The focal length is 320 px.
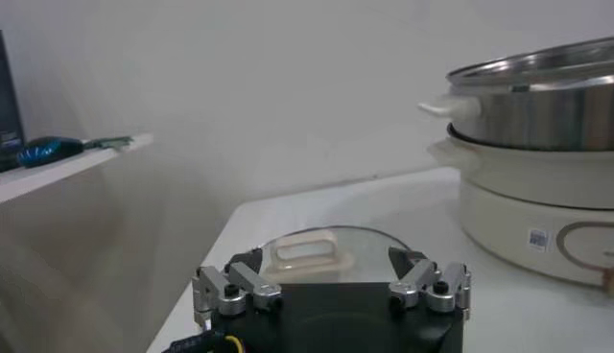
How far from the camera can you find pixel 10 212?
2.690 feet

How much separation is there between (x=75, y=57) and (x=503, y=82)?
0.825 metres

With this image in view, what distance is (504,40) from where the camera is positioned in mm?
626

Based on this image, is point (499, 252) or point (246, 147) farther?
point (246, 147)

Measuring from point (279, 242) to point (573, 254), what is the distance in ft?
1.015

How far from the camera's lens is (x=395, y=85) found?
66.7 cm

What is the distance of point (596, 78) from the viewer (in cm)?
24.8

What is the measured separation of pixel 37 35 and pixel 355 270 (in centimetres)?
82.7

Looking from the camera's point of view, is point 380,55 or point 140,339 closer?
point 380,55

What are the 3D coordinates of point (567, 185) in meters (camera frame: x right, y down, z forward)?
(0.236, 0.006, 0.286)

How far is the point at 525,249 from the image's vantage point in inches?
13.27

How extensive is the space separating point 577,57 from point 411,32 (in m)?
0.288

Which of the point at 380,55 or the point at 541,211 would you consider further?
the point at 380,55

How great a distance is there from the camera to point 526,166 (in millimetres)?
307

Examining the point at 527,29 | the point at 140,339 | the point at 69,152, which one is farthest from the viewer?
the point at 140,339

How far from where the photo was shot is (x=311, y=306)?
0.152 m

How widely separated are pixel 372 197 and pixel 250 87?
13.81 inches

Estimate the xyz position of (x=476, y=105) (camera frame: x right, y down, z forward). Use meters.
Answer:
(0.175, -0.077, 0.330)

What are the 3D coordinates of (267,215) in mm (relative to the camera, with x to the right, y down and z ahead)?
(-88, 74, 649)

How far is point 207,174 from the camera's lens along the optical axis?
2.478ft

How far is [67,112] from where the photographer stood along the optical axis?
0.730 m

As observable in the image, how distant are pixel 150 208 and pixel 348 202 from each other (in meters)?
0.508

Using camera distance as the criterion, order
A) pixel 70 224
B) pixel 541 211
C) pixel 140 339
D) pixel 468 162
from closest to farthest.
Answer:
pixel 541 211, pixel 468 162, pixel 70 224, pixel 140 339
